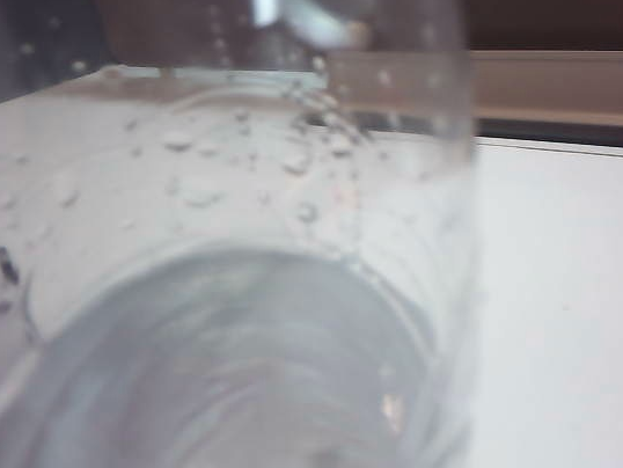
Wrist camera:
Pixel 588,272 further away than pixel 569,421?
yes

What's the z-distance of pixel 559,289 from the camera? Report lengths in mm. Just the number.
276

What's the range from the camera to pixel 594,82? Report lengths in mm. Just the number.
491

Compute the depth of pixel 595,65 in camera coordinates. Report lengths in mm. Just the number.
485

From the camera, how far is pixel 337,245? Report lengths in mm. Just the number.
344

Need depth of pixel 200,451 from the camera. Report lengths in mm. Just the number.
217

how far is it pixel 200,451 to pixel 595,65
Report lengths in mm. Just the number.
478

Between pixel 569,421 and pixel 559,289, what's the distance? Report lengths in mm. Just the number.
89

